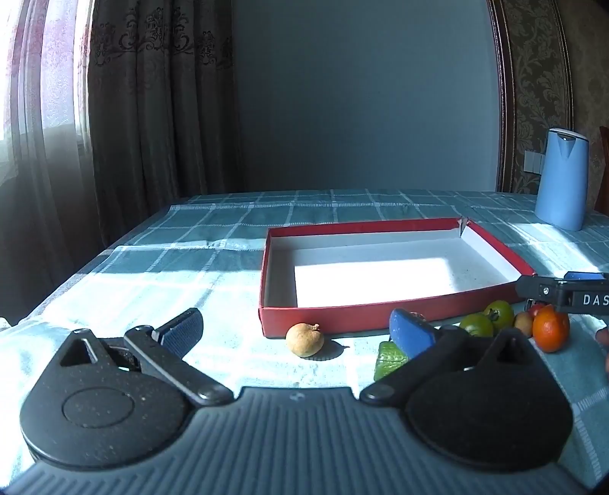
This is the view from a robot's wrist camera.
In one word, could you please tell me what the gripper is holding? Nothing
please estimate depth for the small tan fruit near (305, 339)
Use a full sentence. Measured from the camera, the small tan fruit near (305, 339) is 0.216 m away.
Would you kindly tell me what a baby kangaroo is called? A baby kangaroo is called a joey.
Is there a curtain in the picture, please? Yes, there is a curtain on the left side.
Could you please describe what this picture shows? A black gripper with blue pads faces a table with a checked cloth, where a shallow red and white box sits among some small fruits and vegetables, with a blue jug and curtains behind.
In this picture, how far from the camera is the surface at (121, 206)? Tell me briefly. The camera depth at the surface at (121, 206) is 0.845 m.
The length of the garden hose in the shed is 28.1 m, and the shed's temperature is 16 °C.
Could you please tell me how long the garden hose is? The garden hose is 28.1 m long.
